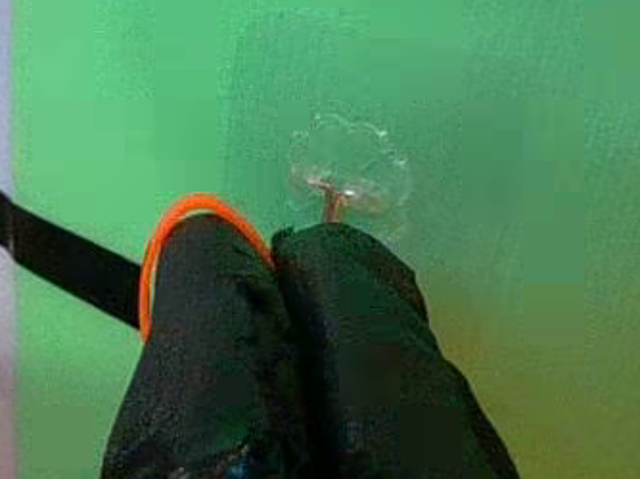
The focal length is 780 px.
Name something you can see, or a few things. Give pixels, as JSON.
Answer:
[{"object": "clear hook", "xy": [342, 175]}]

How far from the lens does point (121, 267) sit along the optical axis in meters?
0.172

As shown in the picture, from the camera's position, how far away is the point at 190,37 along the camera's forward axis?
5.54 inches

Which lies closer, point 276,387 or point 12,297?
point 276,387

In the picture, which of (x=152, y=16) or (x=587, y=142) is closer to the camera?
(x=587, y=142)

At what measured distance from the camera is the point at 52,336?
0.197 m

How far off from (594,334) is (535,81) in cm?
3.7

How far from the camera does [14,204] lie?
0.190 metres

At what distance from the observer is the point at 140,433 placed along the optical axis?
0.204 feet

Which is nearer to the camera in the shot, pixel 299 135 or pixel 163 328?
pixel 163 328

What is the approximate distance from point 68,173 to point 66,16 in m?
0.036

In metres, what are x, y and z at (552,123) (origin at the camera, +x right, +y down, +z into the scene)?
(0.032, -0.016, 0.111)

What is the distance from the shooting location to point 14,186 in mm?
188

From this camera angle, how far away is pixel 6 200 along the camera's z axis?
192mm

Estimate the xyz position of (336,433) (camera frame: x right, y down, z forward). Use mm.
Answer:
(1, 15, 64)

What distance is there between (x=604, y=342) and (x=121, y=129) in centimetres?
9.9

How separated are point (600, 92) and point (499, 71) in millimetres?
14

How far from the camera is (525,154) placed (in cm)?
11.5
